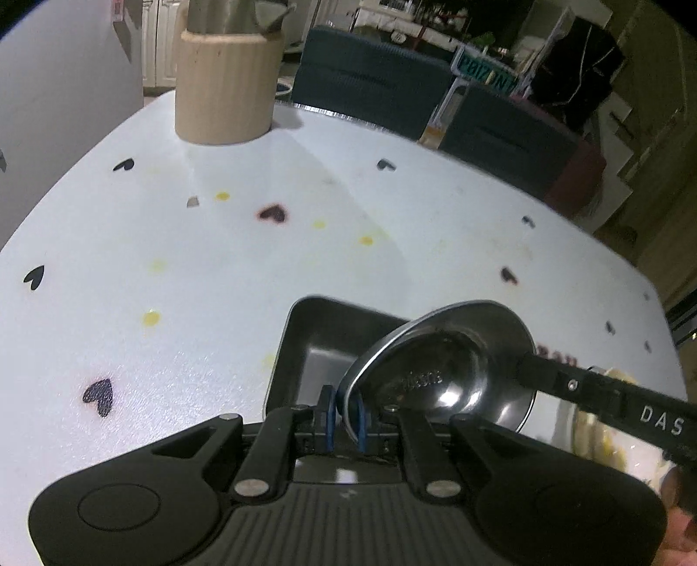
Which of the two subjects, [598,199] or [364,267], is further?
[598,199]

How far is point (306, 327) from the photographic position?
0.810 feet

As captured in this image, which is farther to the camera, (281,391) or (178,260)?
(178,260)

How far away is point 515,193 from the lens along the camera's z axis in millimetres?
513

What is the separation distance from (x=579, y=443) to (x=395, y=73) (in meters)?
0.85

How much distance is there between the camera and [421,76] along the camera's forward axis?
2.101 ft

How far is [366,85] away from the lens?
69.1cm

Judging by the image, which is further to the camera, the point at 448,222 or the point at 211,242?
the point at 448,222

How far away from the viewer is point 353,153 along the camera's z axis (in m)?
0.43

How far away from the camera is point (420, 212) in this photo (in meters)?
0.39

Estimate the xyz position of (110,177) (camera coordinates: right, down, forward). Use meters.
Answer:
(-0.297, -0.174, 0.298)

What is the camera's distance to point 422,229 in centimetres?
37.5

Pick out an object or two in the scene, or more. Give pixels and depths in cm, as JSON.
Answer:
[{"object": "beige ribbed pot", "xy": [227, 87], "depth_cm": 29.6}, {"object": "round steel bowl", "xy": [440, 370], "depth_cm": 18.7}, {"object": "dark rectangular tray", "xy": [314, 343], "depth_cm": 25.9}]

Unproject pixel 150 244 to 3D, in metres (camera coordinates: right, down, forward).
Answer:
(-0.193, -0.070, 0.268)

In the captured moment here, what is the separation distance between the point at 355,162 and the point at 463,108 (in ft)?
1.68

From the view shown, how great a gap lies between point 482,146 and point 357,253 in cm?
69.7

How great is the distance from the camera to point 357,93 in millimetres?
713
